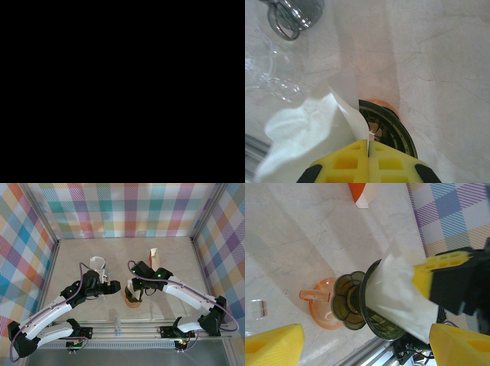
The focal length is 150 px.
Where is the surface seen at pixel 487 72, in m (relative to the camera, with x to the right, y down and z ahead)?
(0.208, -0.034, 0.255)

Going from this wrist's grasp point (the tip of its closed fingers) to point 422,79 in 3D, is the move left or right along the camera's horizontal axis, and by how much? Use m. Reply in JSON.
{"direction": "right", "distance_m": 0.102}

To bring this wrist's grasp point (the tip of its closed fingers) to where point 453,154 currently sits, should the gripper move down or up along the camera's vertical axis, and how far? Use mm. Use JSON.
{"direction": "down", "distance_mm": 74}

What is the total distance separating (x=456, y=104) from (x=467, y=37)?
12.0 centimetres

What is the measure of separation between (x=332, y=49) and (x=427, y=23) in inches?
7.36

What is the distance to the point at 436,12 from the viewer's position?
0.893ft

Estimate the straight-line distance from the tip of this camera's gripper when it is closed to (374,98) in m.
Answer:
0.195

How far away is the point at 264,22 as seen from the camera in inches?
13.11

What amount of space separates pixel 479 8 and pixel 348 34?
23.8cm

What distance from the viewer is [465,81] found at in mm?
260

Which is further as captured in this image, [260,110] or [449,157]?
[260,110]

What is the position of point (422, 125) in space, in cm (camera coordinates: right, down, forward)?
(10.2, 6.0, 27.0)

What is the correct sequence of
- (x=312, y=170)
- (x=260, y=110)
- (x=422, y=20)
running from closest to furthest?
1. (x=312, y=170)
2. (x=422, y=20)
3. (x=260, y=110)

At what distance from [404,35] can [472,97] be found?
0.164 meters

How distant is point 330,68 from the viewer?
303 mm

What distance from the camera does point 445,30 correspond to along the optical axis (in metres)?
0.269

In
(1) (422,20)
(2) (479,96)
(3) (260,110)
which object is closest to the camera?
(2) (479,96)

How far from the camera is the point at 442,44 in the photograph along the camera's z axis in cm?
26.9

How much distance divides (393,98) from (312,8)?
0.734ft

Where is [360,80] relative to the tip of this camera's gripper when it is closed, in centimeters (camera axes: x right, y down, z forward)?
(-1.2, -5.6, 19.9)

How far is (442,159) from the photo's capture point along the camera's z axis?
262mm

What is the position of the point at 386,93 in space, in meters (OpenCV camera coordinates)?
(0.039, 0.004, 0.283)

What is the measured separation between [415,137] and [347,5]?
289mm

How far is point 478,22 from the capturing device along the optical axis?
260mm

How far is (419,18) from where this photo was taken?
27.7 cm

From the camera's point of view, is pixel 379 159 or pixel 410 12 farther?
pixel 410 12

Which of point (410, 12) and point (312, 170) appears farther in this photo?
point (410, 12)
